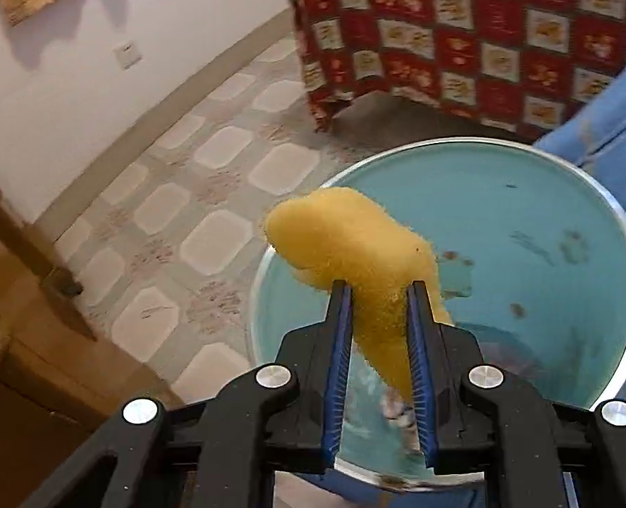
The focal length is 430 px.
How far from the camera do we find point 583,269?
247 millimetres

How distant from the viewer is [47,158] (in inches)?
51.32

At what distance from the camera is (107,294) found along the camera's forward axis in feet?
3.832

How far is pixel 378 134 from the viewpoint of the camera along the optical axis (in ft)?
3.953

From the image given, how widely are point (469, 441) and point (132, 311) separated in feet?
3.804

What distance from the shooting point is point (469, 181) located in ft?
0.950

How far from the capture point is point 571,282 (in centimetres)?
27.0

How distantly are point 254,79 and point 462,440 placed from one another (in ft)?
5.773

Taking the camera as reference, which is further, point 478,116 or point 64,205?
point 64,205

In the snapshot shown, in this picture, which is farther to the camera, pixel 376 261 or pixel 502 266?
pixel 502 266

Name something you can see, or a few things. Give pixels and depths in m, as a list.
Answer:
- light-blue trash bin (517, 210): 0.284 m
- red checked spread (555, 6): 0.556 m
- yellow sponge (357, 245): 0.119 m

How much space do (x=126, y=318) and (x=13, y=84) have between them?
2.757ft

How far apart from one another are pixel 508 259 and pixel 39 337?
480mm

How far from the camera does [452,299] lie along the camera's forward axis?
1.321ft

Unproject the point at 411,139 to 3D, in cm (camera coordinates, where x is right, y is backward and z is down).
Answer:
(27.0, -115.1, -31.4)

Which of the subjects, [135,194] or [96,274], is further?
[135,194]

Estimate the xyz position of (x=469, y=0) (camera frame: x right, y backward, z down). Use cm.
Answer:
(27.8, -66.1, -46.3)

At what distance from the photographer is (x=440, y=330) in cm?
9.3
